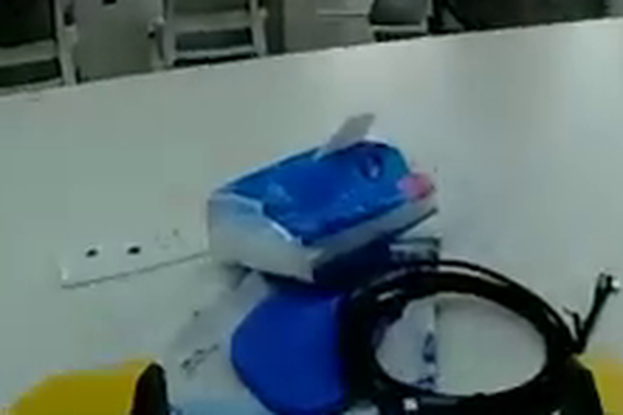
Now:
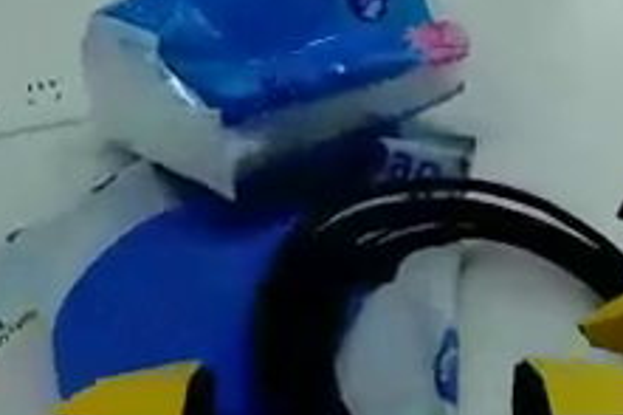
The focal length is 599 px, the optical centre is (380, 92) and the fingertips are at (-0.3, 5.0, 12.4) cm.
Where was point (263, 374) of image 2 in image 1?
[340, 355]
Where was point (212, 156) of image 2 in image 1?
[299, 262]
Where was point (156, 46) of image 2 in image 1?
[261, 208]
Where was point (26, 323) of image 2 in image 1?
[215, 349]
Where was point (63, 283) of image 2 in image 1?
[229, 331]
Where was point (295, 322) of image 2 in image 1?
[354, 334]
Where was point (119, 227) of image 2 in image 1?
[252, 303]
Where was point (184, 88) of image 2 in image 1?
[282, 229]
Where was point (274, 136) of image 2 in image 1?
[330, 248]
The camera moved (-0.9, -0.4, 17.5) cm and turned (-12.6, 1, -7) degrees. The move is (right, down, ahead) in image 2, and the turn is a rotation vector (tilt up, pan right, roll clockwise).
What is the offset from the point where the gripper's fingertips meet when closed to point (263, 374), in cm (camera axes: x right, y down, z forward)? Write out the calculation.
In image 1: (340, 355)
Lens distortion: noticeable, but triangulation still works here
With the camera's turn undone = (340, 355) rotated by (12.6, -1, 7) degrees = (310, 203)
Shift in y = 203 - 374 = -171 px
Pixels from centre = 203 - 92 = 111 px
Depth = (focal length × move down - pixels from centre × move ahead) / shift = (599 × (-0.4) - 111 × 17.5) / (-171) = (-239.6 - 1942.5) / (-171) = -2182.1 / (-171) = 12.8 cm
Right of the camera ≈ -2.7 cm
Down from the camera ≈ 6.7 cm
Offset = (right, down, depth) - fingertips = (-2.7, 6.7, 12.8) - (-0.3, 5.0, 12.4) = (-2.4, 1.7, 0.4) cm
Is that point where the fingertips would close? maybe
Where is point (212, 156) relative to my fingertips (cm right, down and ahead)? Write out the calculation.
In image 1: (299, 262)
Lens distortion: small
With the camera's turn undone = (299, 262) rotated by (12.6, -1, 7) degrees = (280, 115)
Shift in x = 280 - 212 = 68 px
Pixels from centre = 280 - 380 = -100 px
Depth = (focal length × move right - pixels from centre × move ahead) / shift = (599 × (-0.9) - (-100) × 17.5) / 68 = (-539.1 - (-1750)) / 68 = 1210.9 / 68 = 17.8 cm
Right of the camera = (x - centre x) × depth / focal length = (212 - 380) × 17.8 / 599 = -5.0 cm
Down from the camera = (y - centre y) × depth / focal length = (156 - 92) × 17.8 / 599 = 1.9 cm
Offset = (right, down, depth) - fingertips = (-5.0, 1.9, 17.8) - (-0.3, 5.0, 12.4) = (-4.7, -3.1, 5.4) cm
Is that point where the fingertips would close? no
